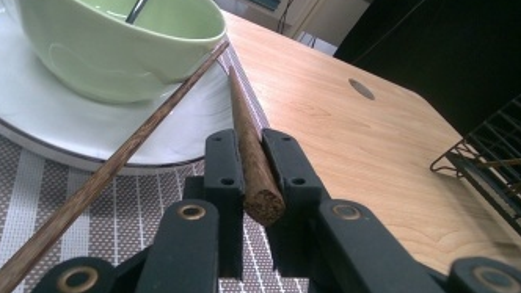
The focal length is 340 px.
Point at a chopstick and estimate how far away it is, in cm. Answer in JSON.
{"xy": [262, 199], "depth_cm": 7.8}
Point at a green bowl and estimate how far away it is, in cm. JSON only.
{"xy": [120, 61], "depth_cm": 16.7}
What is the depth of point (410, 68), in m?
1.57
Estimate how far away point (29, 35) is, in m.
0.18
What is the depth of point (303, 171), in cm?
8.3
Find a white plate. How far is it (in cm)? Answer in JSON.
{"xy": [71, 127], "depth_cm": 18.3}
